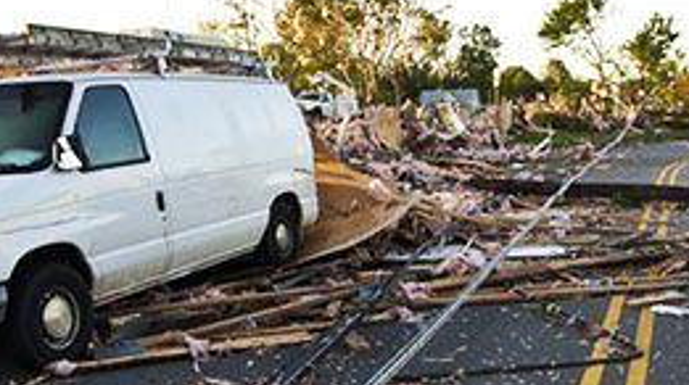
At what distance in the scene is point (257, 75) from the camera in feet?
31.2

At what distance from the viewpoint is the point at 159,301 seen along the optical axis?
760 centimetres

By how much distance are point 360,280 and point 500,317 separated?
6.08 feet

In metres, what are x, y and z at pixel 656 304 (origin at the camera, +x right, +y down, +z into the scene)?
(2.79, 1.00, 7.31)

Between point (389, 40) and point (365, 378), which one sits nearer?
point (365, 378)

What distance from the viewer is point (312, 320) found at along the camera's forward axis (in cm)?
712

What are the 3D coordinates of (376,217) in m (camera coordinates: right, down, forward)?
(0.40, 0.31, 10.20)

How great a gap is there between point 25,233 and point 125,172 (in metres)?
1.14

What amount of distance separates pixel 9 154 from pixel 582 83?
29048 millimetres

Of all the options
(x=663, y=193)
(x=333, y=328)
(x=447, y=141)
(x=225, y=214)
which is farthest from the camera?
(x=447, y=141)

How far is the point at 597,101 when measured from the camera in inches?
1332

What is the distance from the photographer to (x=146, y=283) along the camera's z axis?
6.96 metres

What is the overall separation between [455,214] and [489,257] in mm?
2110

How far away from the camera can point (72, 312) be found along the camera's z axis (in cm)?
617

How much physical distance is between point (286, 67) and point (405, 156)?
3430 millimetres

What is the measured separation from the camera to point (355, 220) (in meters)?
10.3

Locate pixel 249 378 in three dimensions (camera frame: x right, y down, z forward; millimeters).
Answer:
(-638, 1268, 5683)

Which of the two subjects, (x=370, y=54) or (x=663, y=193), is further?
(x=370, y=54)

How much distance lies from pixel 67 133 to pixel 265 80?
3.09m

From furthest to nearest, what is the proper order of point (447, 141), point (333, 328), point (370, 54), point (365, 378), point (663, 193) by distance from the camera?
point (447, 141) > point (370, 54) > point (663, 193) > point (333, 328) > point (365, 378)

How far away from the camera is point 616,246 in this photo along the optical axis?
9.62 m

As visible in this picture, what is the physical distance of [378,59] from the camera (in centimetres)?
1729

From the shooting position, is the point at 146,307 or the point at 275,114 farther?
the point at 275,114
